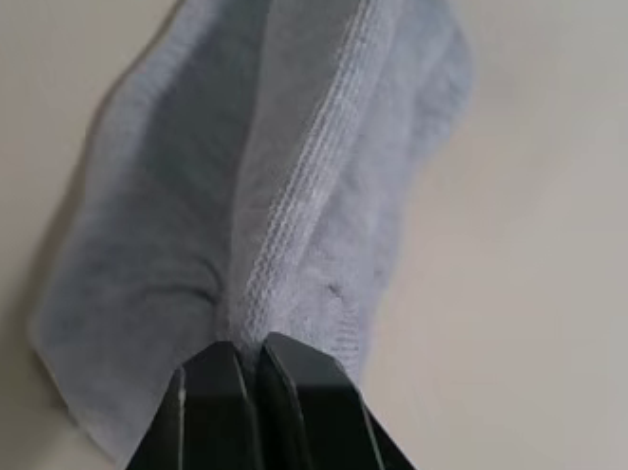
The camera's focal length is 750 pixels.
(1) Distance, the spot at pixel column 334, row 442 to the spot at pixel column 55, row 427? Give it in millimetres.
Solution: 75 mm
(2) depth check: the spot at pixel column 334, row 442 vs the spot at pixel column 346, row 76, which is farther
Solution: the spot at pixel column 346, row 76
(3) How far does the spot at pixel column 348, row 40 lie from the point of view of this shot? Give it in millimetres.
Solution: 140 mm
